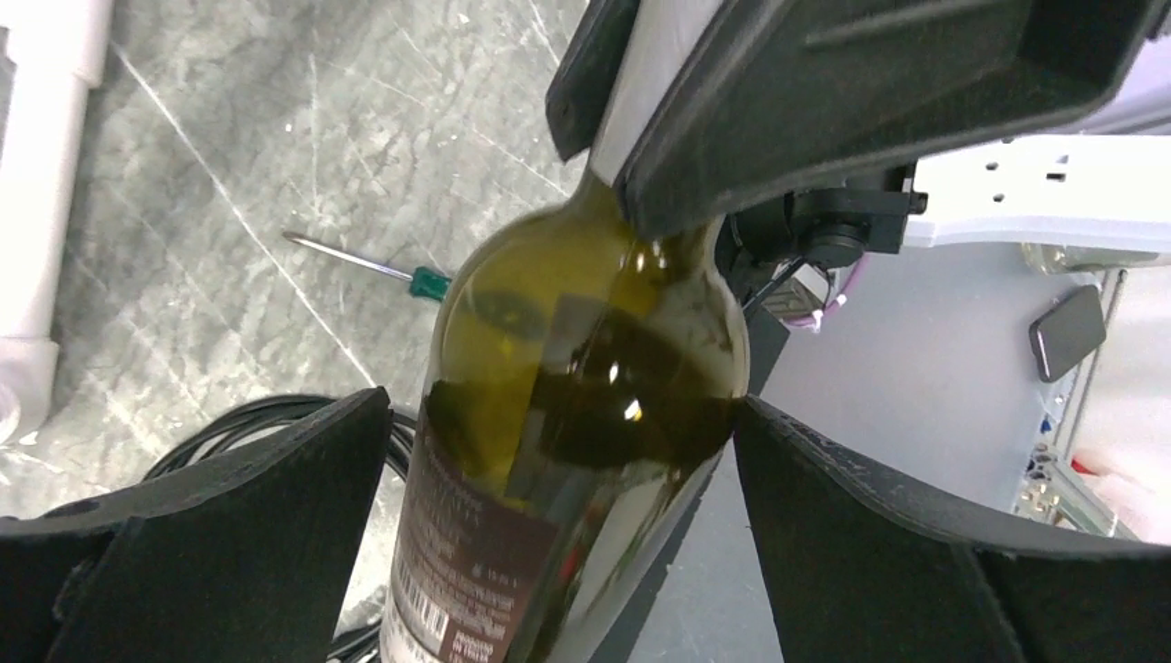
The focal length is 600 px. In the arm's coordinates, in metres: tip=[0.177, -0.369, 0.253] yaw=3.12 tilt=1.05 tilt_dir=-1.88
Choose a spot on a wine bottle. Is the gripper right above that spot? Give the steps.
Wine bottle: at (587, 372)
Spot straight below the gripper: (559, 405)
Gap right in the picture ≈ -0.012 m, ignoring height (the point only appears right of the landing spot because of the viewpoint)
Gap up in the picture ≈ 0.007 m
Picture right, in the arm's axes = (cos(yaw), sin(yaw)) = (cos(3.12), sin(3.12)) = (-1.000, 0.022)
Picture up, in the arm's axes = (-sin(yaw), cos(yaw)) = (-0.022, -1.000)
Move = gap right · picture right + gap up · picture up = -0.012 · (-1.000, 0.022) + 0.007 · (-0.022, -1.000) = (0.012, -0.007) m
Goal = tip + move = (0.177, -0.369) + (0.012, -0.007) = (0.189, -0.376) m
Length of the move = √(0.012² + (-0.007)²) = 0.014 m
Lined up (within 0.02 m)? 0.014 < 0.02, so yes
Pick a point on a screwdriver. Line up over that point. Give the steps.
Screwdriver: at (428, 282)
Spot straight below the gripper: (559, 405)
Gap right in the picture ≈ 0.013 m, ignoring height (the point only appears left of the landing spot because of the viewpoint)
Gap up in the picture ≈ 0.066 m
Picture right, in the arm's axes = (cos(yaw), sin(yaw)) = (cos(3.12), sin(3.12)) = (-1.000, 0.022)
Picture up, in the arm's axes = (-sin(yaw), cos(yaw)) = (-0.022, -1.000)
Move = gap right · picture right + gap up · picture up = 0.013 · (-1.000, 0.022) + 0.066 · (-0.022, -1.000) = (-0.014, -0.066) m
Goal = tip + move = (0.177, -0.369) + (-0.014, -0.066) = (0.163, -0.435) m
Length of the move = √((-0.014)² + (-0.066)²) = 0.067 m
Already lined up (within 0.02 m)? 0.067 ≥ 0.02, so no
